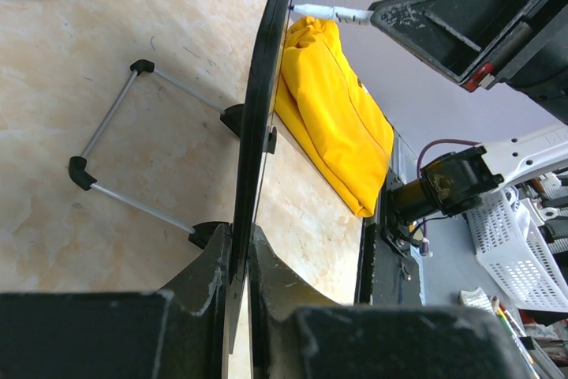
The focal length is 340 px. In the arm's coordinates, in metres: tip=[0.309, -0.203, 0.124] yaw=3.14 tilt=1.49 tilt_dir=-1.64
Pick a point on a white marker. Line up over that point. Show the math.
White marker: at (350, 19)
Going straight down, the gripper lands at: (135, 298)
Gap right in the image ≈ 0.067 m
Gap up in the image ≈ 0.176 m
Image right, in the arm's axes = (cos(yaw), sin(yaw)) = (cos(3.14), sin(3.14)) = (-1.000, 0.002)
Image up, in the arm's axes = (-sin(yaw), cos(yaw)) = (-0.002, -1.000)
Move = gap right · image right + gap up · image up = 0.067 · (-1.000, 0.002) + 0.176 · (-0.002, -1.000) = (-0.067, -0.176) m
Target = tip + move = (0.309, -0.203) + (-0.067, -0.176) = (0.242, -0.379) m
Distance to move = √((-0.067)² + (-0.176)²) = 0.188 m
Already lined up (within 0.02 m)? 0.188 ≥ 0.02, so no
